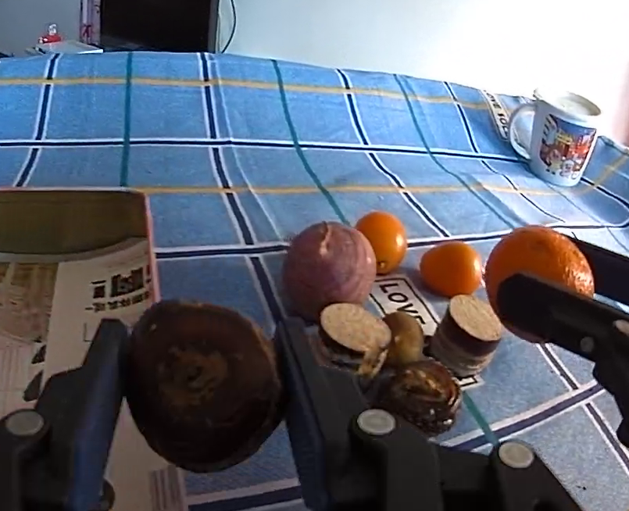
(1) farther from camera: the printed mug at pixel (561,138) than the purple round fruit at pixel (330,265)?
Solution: Yes
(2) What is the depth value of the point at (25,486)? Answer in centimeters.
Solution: 5.9
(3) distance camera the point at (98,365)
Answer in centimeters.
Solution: 9.1
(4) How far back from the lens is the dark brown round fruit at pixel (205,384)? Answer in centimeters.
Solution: 9.9
